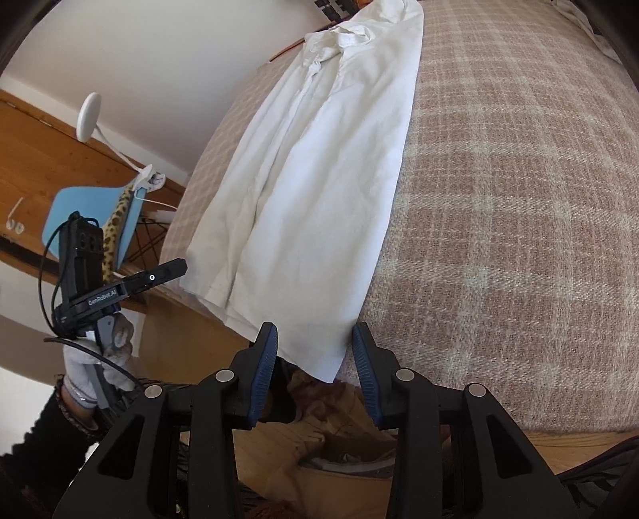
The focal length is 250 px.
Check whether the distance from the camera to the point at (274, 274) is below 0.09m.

no

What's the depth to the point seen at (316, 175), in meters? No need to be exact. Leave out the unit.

0.17

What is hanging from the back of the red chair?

The chair is blue, not red.

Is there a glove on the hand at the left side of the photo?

Yes, the hand is wearing a glove.

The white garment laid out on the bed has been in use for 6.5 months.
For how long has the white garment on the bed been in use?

The white garment has been in use for 6.5 months.

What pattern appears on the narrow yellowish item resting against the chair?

Dark animal-print spots.

